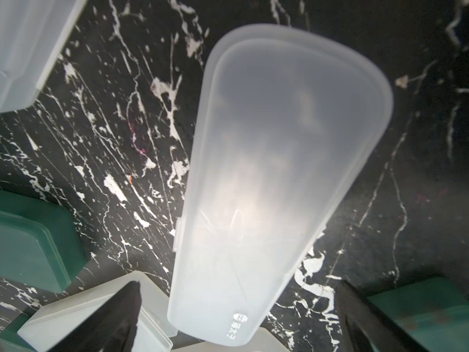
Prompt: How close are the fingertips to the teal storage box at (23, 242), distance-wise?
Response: Roughly 15.2 centimetres

